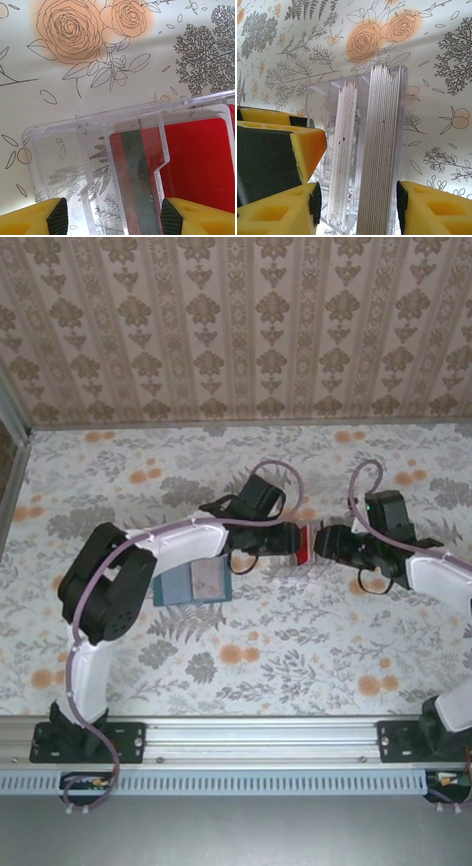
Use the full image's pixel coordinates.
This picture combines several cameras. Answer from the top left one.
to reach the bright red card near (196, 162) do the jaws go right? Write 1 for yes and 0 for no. 1
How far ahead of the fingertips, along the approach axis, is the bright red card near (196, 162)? The bright red card near (196, 162) is 9 millimetres ahead.
